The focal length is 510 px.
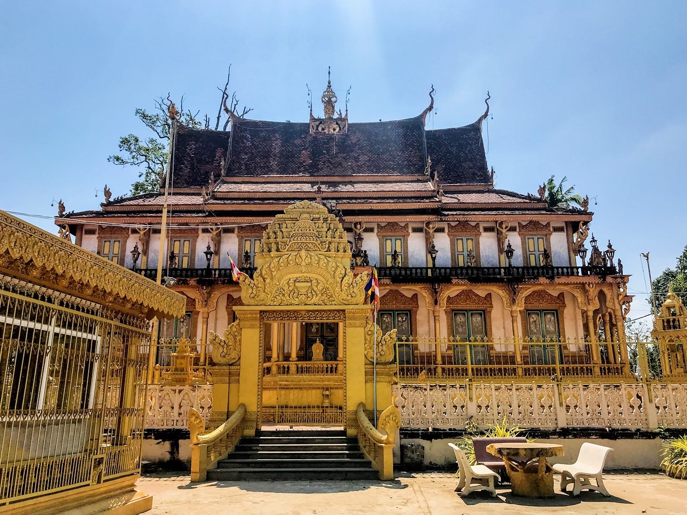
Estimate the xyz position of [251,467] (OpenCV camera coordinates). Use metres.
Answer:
(-1.60, 3.66, 8.82)

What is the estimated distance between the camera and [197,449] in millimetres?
8508

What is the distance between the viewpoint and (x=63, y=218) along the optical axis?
22.6 m

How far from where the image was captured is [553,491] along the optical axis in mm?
7504

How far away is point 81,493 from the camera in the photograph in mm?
5547

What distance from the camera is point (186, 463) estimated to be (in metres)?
9.80

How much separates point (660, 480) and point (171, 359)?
11.6 m

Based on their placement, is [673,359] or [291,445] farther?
[673,359]

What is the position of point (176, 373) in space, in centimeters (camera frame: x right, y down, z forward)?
(-469, 325, 1426)

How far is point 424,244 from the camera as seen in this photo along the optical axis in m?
23.3

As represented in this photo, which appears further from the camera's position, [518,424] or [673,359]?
[673,359]

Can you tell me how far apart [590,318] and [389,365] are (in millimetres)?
14918

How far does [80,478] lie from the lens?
559 centimetres

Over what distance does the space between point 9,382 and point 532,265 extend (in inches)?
846

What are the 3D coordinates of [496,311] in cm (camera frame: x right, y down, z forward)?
(671, 236, 2227)

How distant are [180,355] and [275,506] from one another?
7.59m

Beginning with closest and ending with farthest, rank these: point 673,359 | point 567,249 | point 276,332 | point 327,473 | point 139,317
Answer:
point 139,317
point 327,473
point 673,359
point 276,332
point 567,249

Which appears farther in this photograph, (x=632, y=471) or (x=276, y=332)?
(x=276, y=332)

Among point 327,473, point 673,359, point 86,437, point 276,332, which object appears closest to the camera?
point 86,437

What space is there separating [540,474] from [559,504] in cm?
48

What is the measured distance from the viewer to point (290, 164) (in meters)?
28.7

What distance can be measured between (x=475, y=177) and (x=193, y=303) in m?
16.4

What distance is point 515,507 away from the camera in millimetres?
6879
